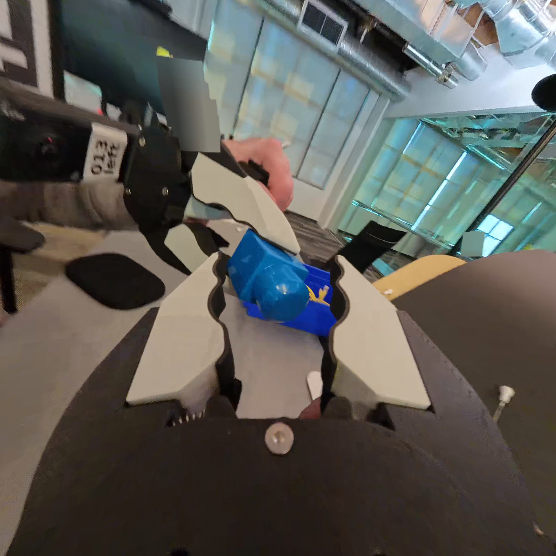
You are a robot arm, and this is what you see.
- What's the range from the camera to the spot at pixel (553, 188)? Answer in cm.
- 410.2 centimetres.
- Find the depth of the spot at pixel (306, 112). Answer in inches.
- 179.4 inches.
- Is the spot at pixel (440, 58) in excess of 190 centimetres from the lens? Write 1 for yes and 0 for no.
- 1
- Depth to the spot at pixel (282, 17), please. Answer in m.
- 3.363 metres.
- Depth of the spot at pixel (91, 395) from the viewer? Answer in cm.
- 6.1 centimetres.
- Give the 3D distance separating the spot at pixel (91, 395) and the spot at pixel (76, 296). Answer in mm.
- 485 millimetres.
